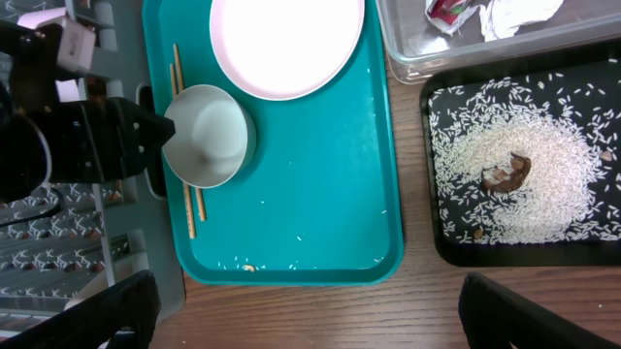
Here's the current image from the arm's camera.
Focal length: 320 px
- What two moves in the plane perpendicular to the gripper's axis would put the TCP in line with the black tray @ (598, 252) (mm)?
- 270 mm to the right, 117 mm down
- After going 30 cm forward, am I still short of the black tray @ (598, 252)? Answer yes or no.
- no
